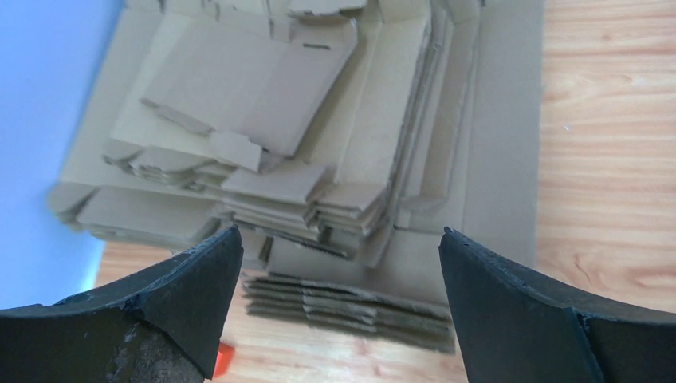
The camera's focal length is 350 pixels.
Determine whether pixel (x=544, y=105) is positioned farther from the camera than pixel (x=68, y=184). Write 1 for yes and 0 for no.
=> 0
When you look at this photo, can you tell me which of the two, pixel (x=101, y=122) or pixel (x=339, y=201), is positioned farther away from the camera that took it?
=> Pixel (x=101, y=122) is the more distant one.
How far away from the viewer does pixel (x=598, y=250) sit?
=> It's about 30.1 cm away.
Give an estimate of the distance between pixel (x=123, y=101) and pixel (x=290, y=49).
=> 22.5 cm
So how far away from us is pixel (x=290, y=49) in this picture?
=> Close to 37.1 cm.
Does the gap between the lens and pixel (x=123, y=101) exceed 20 cm? Write 1 for yes and 0 for no.
=> 1
Kindly provide the distance between pixel (x=101, y=122) and pixel (x=68, y=184).
=> That's roughly 8.4 cm.
